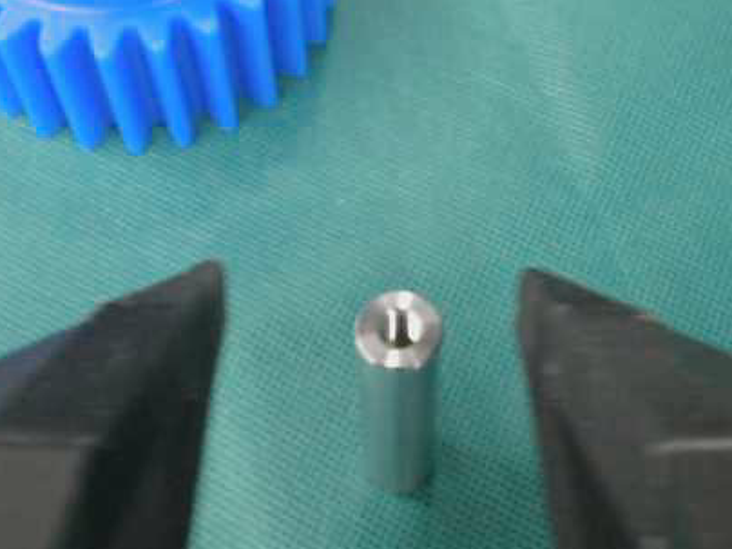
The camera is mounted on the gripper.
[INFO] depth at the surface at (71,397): 4.1 inches
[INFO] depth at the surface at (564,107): 9.1 inches
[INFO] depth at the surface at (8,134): 9.2 inches
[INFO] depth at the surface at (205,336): 5.5 inches
